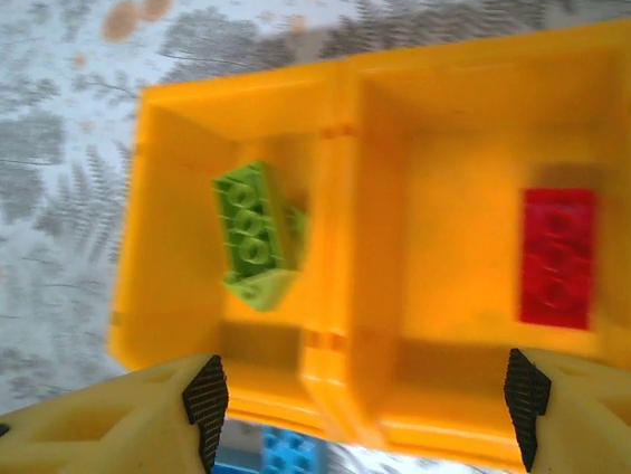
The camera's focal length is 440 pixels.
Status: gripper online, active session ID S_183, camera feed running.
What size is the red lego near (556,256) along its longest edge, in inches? ~2.5 in
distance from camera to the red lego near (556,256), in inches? ~7.9 in
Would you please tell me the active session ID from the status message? The active session ID is S_183.
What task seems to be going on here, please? Sorting toy bricks into bins
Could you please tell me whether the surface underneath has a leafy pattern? Yes, the surface underneath has a leafy pattern.
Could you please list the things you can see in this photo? There are two yellow-orange bins, green, red and blue toy bricks, two gripper fingers with black pads, and a patterned surface.
